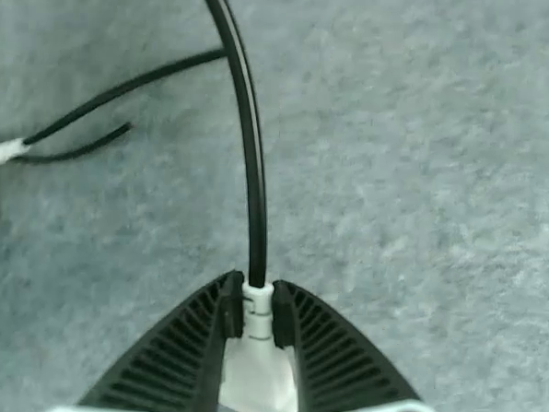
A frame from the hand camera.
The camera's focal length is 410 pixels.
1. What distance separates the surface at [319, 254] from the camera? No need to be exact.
Roughly 23 cm from the viewpoint.
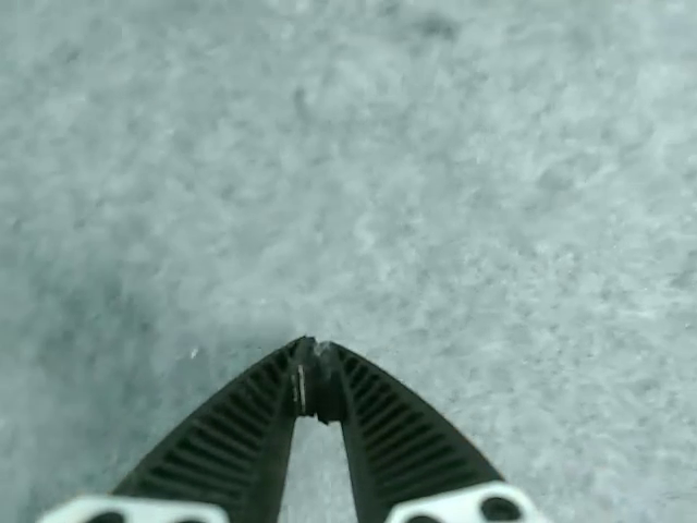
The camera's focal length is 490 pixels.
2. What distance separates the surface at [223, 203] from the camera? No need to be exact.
Roughly 15 cm from the viewpoint.
